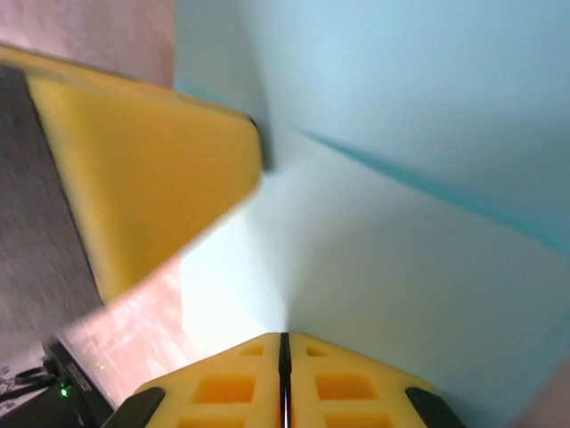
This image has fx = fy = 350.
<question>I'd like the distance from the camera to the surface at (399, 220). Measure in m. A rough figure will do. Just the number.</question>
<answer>0.06</answer>
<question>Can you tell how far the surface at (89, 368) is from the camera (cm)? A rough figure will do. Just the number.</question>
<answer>30</answer>
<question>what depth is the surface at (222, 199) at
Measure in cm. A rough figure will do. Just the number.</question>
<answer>7</answer>
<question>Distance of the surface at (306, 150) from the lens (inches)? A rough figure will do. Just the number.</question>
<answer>3</answer>
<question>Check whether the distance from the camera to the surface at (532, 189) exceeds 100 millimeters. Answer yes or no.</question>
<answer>no</answer>
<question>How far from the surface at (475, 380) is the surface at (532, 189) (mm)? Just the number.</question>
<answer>36</answer>
